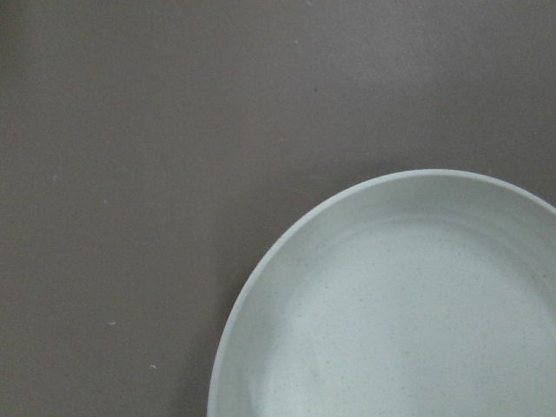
<question>So which is further, point (153, 404) or point (340, 121)? Tell me briefly.</question>
<answer>For point (153, 404) versus point (340, 121), the deeper object is point (340, 121).</answer>
<question>Has point (150, 314) got more than 300mm of space between it and the camera?</question>
<answer>No</answer>
<question>Check whether the distance from the camera to point (29, 287) is below 370mm.</question>
<answer>Yes</answer>
<question>Find the real distance, not the image one, between point (451, 381) and point (173, 131). Tell me briefly.</question>
<answer>The Euclidean distance from point (451, 381) to point (173, 131) measures 172mm.</answer>
<question>does the camera sit more than 300mm from point (129, 160)</question>
<answer>No</answer>
<question>What is the true 3D distance from point (153, 404) to point (129, 160)? Tell me briefly.</question>
<answer>The straight-line distance between point (153, 404) and point (129, 160) is 107mm.</answer>
<question>What distance is point (451, 381) from the camera at? Tell me briefly.</question>
<answer>Point (451, 381) appears at a camera distance of 183mm.</answer>
<question>So how far away from us is point (173, 131) in this picture? Tell me briefly.</question>
<answer>Point (173, 131) is at a depth of 190mm.</answer>
